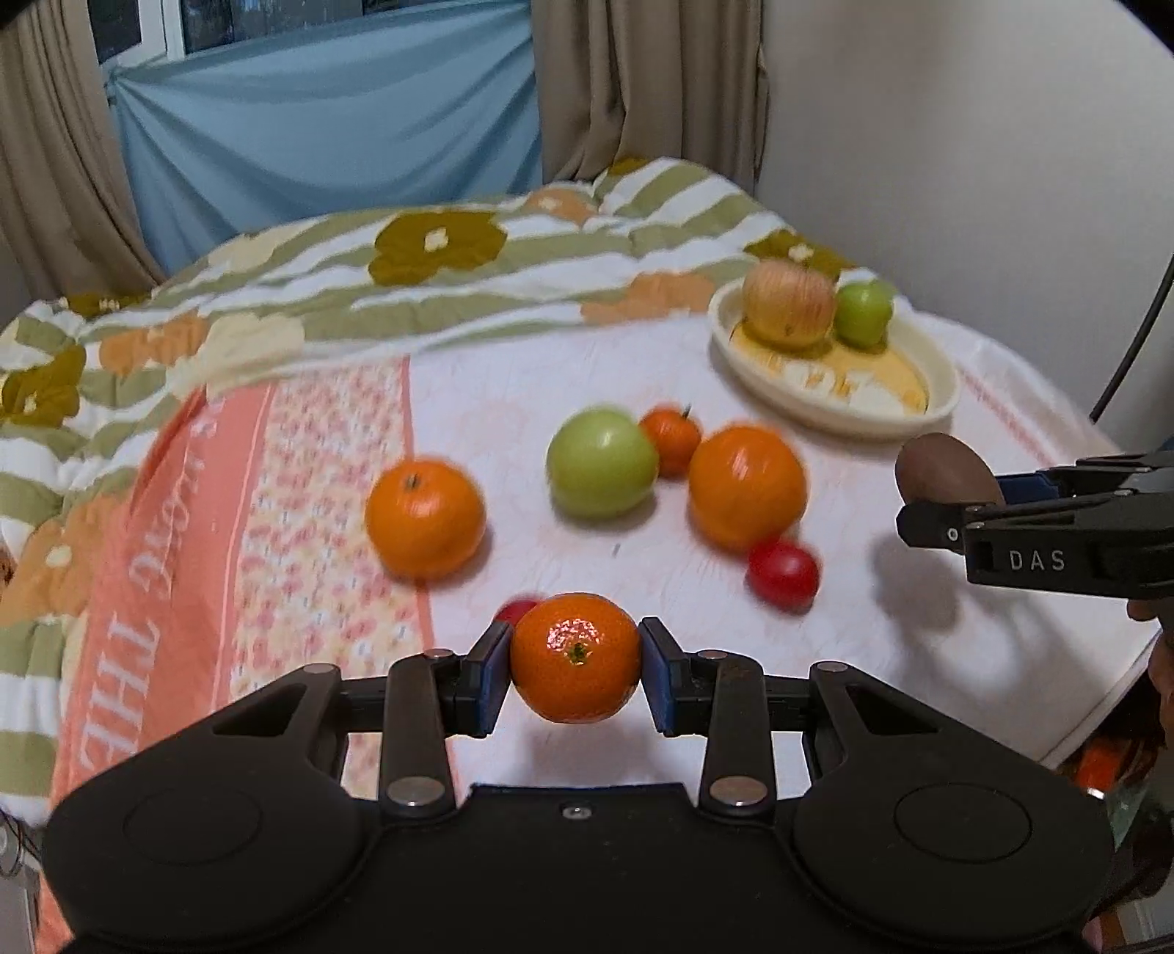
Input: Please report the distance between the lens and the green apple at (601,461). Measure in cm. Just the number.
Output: 25.5
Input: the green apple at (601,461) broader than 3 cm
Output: Yes
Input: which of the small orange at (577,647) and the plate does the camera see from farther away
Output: plate
